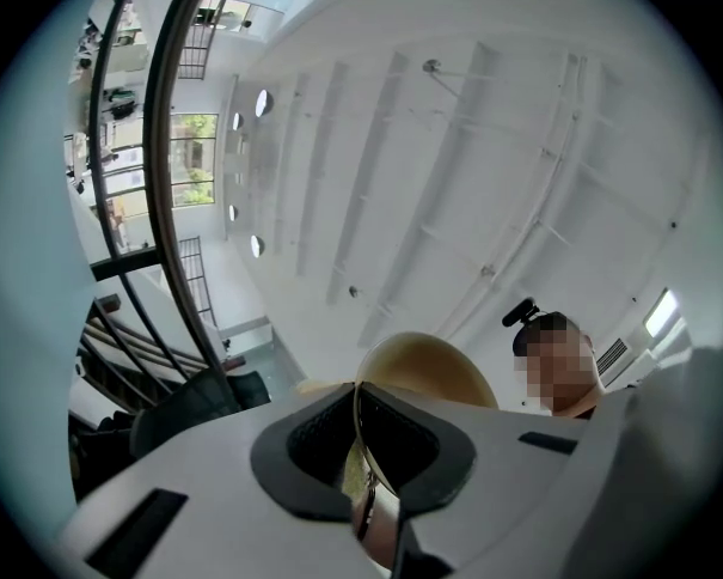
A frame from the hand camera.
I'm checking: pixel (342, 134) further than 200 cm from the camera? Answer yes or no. yes
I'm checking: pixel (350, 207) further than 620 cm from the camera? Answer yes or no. no
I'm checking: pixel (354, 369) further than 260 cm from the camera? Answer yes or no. yes
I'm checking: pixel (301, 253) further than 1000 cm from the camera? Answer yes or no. no
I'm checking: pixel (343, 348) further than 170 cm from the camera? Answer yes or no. yes
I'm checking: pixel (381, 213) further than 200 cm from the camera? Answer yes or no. yes
